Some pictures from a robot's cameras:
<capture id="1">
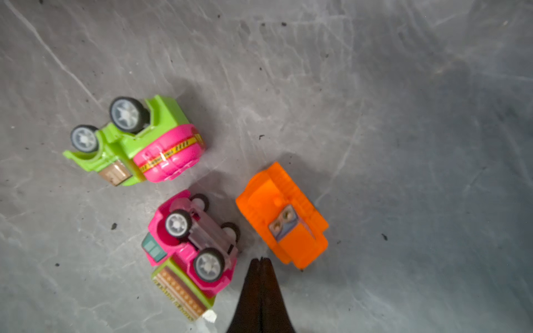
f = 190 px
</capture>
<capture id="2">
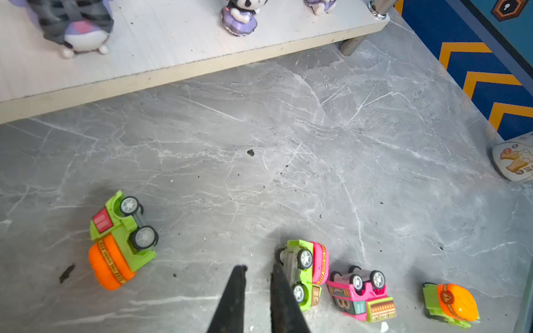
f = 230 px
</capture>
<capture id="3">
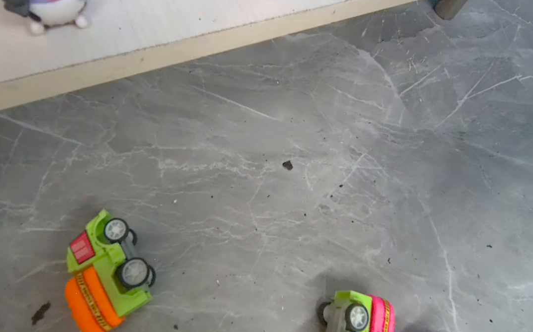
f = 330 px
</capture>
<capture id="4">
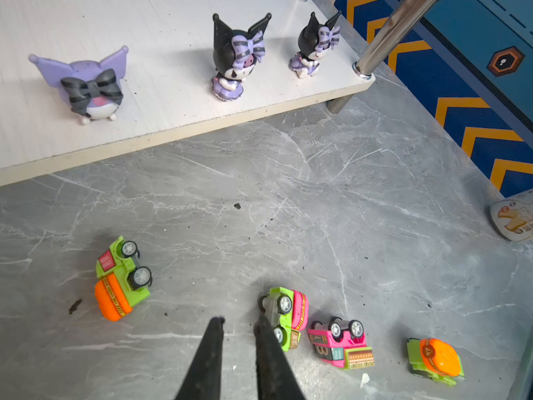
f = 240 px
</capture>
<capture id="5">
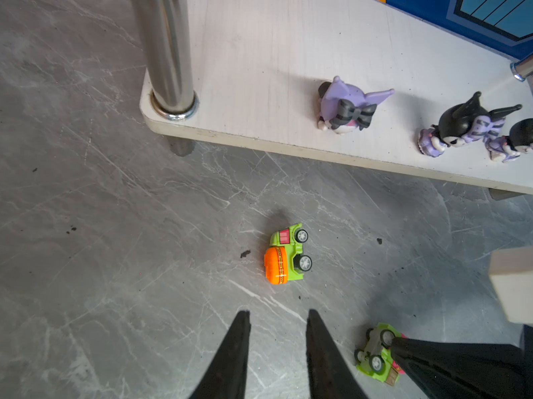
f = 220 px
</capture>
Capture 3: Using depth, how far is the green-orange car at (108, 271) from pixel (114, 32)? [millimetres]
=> ~107 millimetres
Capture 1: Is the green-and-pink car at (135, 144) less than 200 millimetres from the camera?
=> yes
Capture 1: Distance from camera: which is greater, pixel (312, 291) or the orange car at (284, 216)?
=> pixel (312, 291)
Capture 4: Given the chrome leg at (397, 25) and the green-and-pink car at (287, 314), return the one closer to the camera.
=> the green-and-pink car
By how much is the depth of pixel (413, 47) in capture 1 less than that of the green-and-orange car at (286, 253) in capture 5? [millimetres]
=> 97 millimetres
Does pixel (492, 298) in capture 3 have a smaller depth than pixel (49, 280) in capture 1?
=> no
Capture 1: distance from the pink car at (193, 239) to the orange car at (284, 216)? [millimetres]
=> ~41 millimetres
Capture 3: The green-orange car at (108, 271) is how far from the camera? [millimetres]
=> ~162 millimetres
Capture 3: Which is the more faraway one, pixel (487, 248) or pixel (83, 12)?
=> pixel (487, 248)
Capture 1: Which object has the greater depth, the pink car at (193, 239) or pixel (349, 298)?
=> pixel (349, 298)
